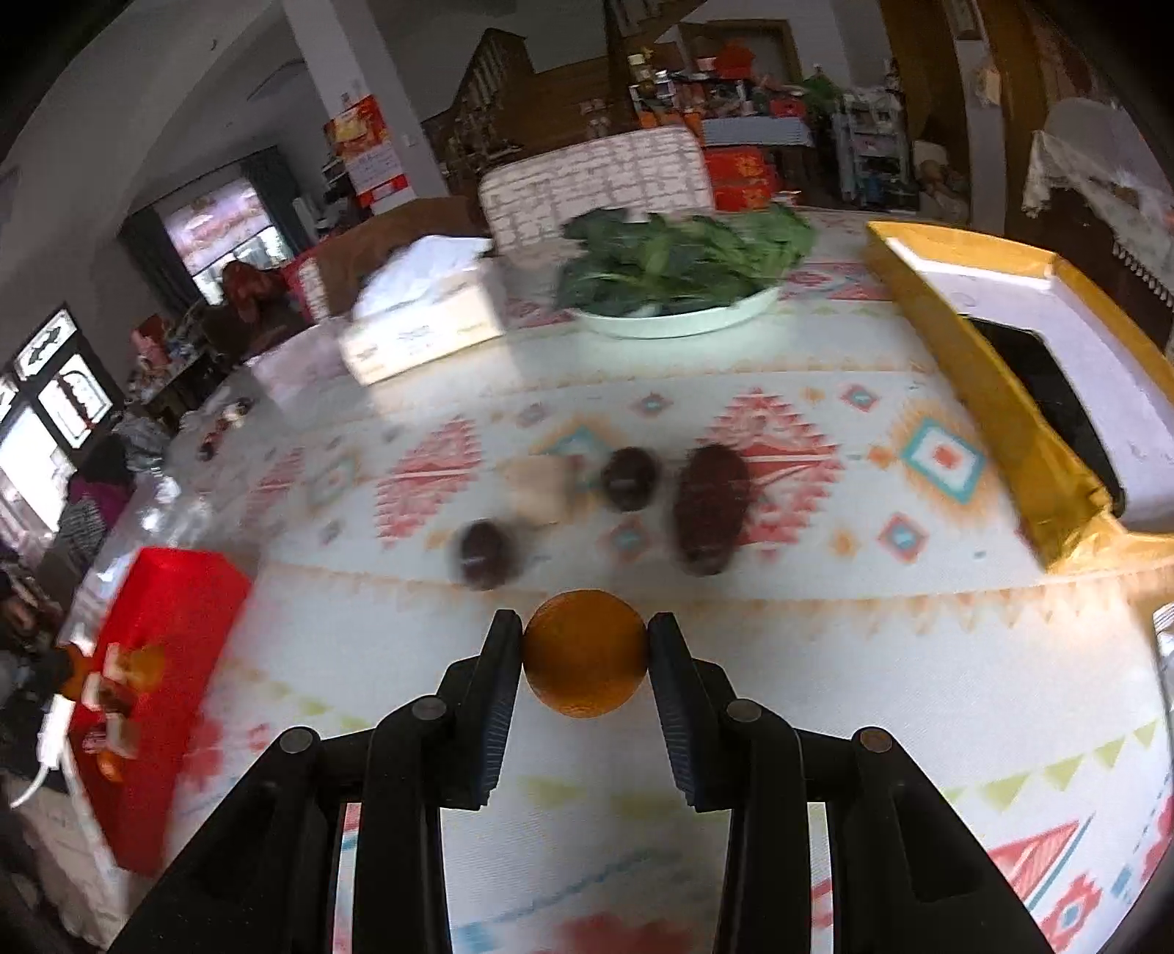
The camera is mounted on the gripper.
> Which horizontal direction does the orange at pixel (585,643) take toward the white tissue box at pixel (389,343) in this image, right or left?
left
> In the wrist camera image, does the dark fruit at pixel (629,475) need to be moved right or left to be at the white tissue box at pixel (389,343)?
left
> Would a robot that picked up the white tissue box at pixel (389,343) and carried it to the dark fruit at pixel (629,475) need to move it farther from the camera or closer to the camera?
closer
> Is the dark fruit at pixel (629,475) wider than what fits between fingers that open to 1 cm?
Yes
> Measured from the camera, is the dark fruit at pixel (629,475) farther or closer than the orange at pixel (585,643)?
farther
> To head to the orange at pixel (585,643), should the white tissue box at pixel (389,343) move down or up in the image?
down
